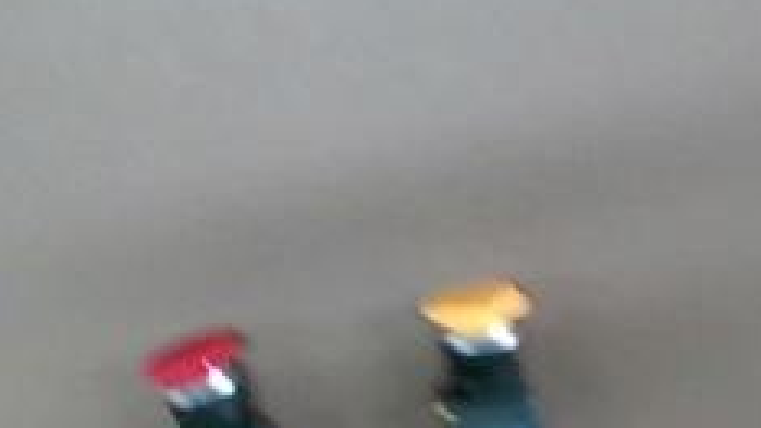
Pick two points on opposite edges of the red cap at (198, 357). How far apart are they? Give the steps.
True size ~ 3.8 cm
Endpoints: (152, 381), (240, 337)
Apparent size = sqrt((240 - 152)**2 + (381 - 337)**2) = 98 px
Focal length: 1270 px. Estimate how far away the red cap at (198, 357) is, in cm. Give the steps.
Depth = focal length * true size / apparent size = 1270 * 3.8 / 98 = 49.2 cm
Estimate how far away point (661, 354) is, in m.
0.517
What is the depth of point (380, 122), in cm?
49.7
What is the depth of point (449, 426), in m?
0.522
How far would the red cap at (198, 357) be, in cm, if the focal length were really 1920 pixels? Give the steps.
Depth = focal length * true size / apparent size = 1920 * 3.8 / 98 = 74.4 cm
